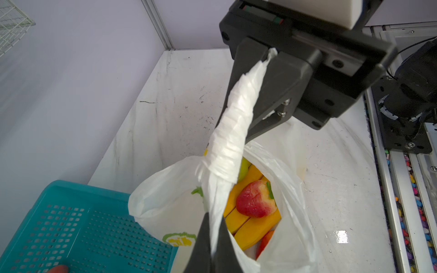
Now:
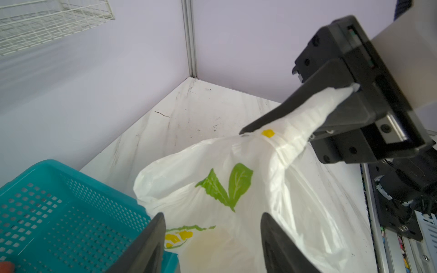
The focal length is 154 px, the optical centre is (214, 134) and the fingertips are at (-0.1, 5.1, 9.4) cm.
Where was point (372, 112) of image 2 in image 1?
[303, 63]
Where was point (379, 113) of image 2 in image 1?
[312, 58]
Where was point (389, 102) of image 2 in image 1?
[322, 37]
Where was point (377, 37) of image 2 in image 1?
out of view
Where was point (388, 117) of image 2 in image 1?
[330, 52]
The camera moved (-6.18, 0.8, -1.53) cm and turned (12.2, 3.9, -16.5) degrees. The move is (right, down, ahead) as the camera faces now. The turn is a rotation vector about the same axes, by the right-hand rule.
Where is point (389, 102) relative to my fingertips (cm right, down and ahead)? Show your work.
In image 1: (322, 37)
Lens distortion: small
With the camera's turn undone = (322, 37) rotated by (-12.2, -3.9, 16.5) degrees = (315, 108)
Shift in x = 315 - 389 = -74 px
Pixels from centre = 315 - 214 = 101 px
Depth = (focal length * move right - pixels from centre * move ahead) / shift = (154 * (-6.18) - 101 * (-1.53)) / (-74) = (-951.72 - (-154.53)) / (-74) = -797.19 / (-74) = 10.8 cm
Right of the camera: about 12.4 cm
Down from the camera: about -2.1 cm
Offset = (right, down, depth) - fingertips = (12.4, -2.1, 10.8) - (-0.1, 5.1, 9.4) = (12.5, -7.2, 1.4) cm
Between the fingers? no
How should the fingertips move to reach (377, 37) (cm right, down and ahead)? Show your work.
In image 1: out of view, so can't triangulate
Estimated depth: about 10.1 cm
Right of the camera: about 10.8 cm
Down from the camera: about -6.0 cm
Offset = (right, down, depth) - fingertips = (10.8, -6.0, 10.1) - (-0.1, 5.1, 9.4) = (10.9, -11.1, 0.7) cm
Between the fingers? no
